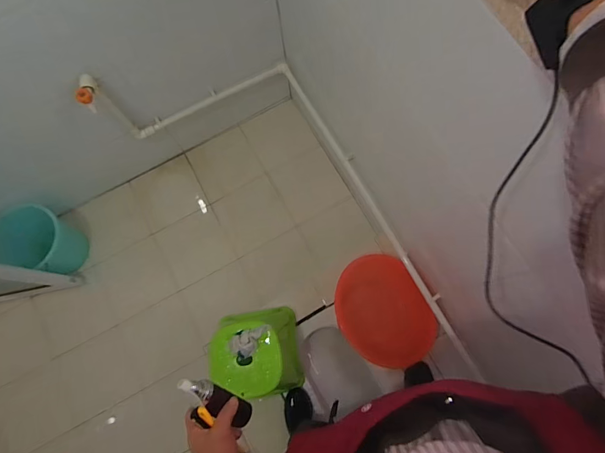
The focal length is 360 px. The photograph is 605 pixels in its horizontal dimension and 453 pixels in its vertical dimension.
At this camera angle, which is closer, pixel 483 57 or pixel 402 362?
pixel 483 57

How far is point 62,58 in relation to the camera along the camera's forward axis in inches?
63.28

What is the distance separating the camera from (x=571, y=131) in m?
0.304

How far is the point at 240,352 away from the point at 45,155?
1364 mm

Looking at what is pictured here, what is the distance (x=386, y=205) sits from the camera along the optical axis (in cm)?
134.0

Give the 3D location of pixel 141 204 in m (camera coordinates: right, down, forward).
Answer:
(-0.795, -0.107, 1.796)

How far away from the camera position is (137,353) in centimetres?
169.8

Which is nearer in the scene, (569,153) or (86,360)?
(569,153)

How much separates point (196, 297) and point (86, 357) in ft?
1.921

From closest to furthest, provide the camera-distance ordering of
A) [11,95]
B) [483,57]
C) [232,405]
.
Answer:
[232,405] < [483,57] < [11,95]

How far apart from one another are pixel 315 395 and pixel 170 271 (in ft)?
2.889

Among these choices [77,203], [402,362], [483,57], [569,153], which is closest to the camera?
[569,153]

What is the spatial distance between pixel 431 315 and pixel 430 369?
23.9 centimetres

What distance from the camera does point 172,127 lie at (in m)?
1.685

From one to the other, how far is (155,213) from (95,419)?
98.5 centimetres

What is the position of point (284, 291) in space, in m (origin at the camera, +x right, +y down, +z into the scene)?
(-0.079, 0.285, 1.572)

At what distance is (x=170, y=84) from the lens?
1562 millimetres

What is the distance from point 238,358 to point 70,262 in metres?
1.038

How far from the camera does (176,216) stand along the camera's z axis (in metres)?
1.782

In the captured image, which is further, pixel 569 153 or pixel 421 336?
pixel 421 336

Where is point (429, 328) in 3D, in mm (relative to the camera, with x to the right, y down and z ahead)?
(454, 363, 1287)

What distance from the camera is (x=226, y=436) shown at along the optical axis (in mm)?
507

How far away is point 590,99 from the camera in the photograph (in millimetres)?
280
